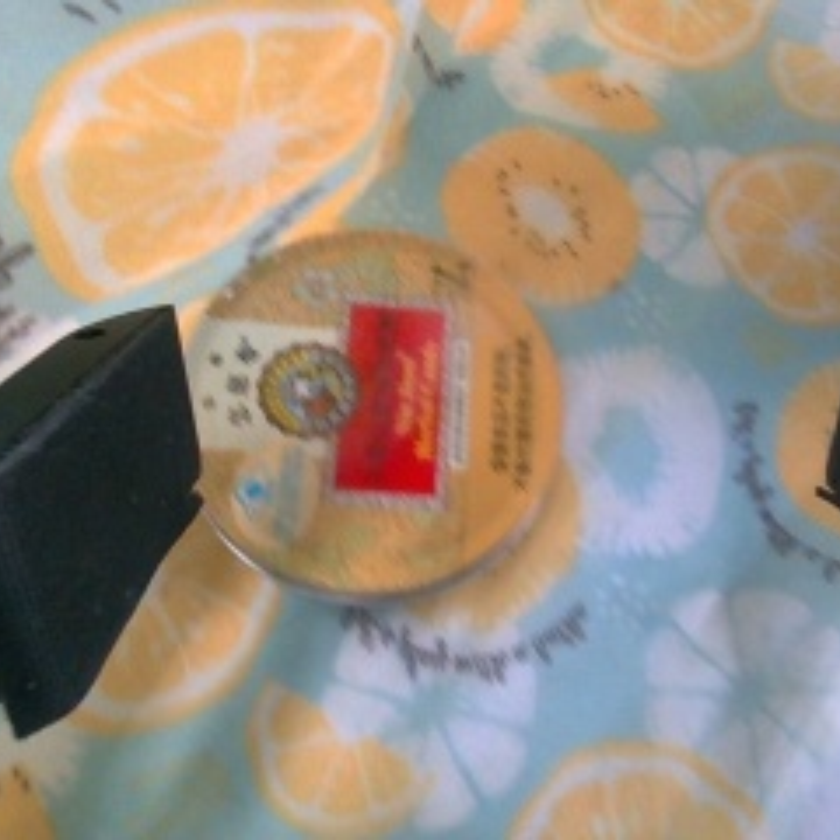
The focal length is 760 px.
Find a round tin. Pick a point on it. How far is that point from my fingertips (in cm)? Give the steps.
Where the fingertips would meet: pixel (495, 387), depth ≈ 10.8 cm
Round tin: pixel (369, 432), depth ≈ 13.5 cm
Ahead = object depth - fingertip depth = 13.5 - 10.8 = 2.7 cm
Right of the fingertips ≈ -2.1 cm
Down from the fingertips ≈ 0.7 cm
Distance = √(ahead² + right² + down²) = √(2.7² + (-2.1)² + 0.7²) = 3.5 cm
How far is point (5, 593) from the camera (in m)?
0.067
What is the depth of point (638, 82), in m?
0.199
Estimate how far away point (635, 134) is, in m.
0.194
